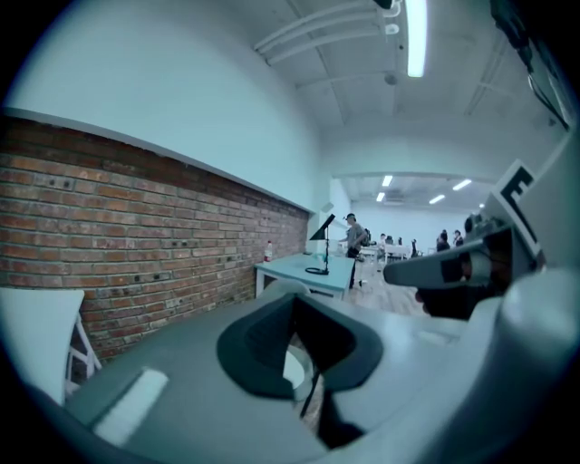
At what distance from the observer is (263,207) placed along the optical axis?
1.289m

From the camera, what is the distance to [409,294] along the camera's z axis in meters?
1.995

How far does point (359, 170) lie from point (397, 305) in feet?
7.479

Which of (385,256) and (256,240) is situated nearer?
(256,240)

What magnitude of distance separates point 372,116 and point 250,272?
311.4 centimetres

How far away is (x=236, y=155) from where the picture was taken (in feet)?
2.641

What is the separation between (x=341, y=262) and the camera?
1572 mm

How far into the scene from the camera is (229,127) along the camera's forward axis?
28.21 inches

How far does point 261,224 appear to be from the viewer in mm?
1282

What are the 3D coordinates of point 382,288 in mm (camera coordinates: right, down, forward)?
(1968, 1314, 2434)

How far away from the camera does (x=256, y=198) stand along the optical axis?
1.200 m

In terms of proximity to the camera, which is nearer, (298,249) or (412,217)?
(298,249)

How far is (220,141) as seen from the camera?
68.5cm

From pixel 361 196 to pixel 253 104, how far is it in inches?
245.23

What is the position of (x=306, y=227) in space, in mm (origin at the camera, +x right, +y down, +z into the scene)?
(274, 12, 2280)

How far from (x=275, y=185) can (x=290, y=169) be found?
0.354 meters

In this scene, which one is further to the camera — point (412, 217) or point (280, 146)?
point (412, 217)
